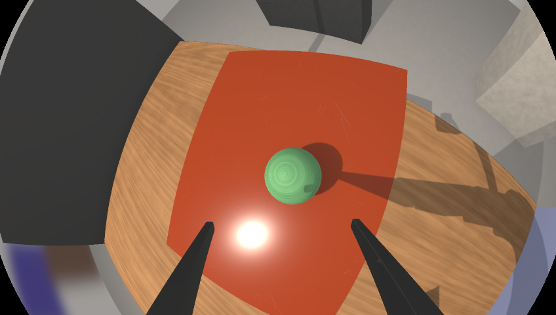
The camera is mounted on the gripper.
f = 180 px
Query: From this vantage point, how far off is the surface at <263, 220>?
Result: The z-distance from the camera to the surface at <263, 220> is 251 millimeters.
Query: What's the straight-line gap from fingertip to the ball?
Result: The ball lies roughly 69 millimeters from the fingertips.
Query: What forward advance puts the fingertips level with the surface at <276, 111>?
Result: The axial distance from the jaws to the surface at <276, 111> is 186 millimeters.
Query: fingertips to the surface at <210, 103>, full move in tool frame pls
Result: I can touch the surface at <210, 103> with my fingertips by moving 126 millimeters left, 73 millimeters up and 252 millimeters forward.
Query: right of the claw: the surface at <263, 220>? Yes or no?
Result: no
Query: Does the extended centerline of the gripper come within 40 millimeters of the surface at <276, 111>? Yes or no?
Result: no
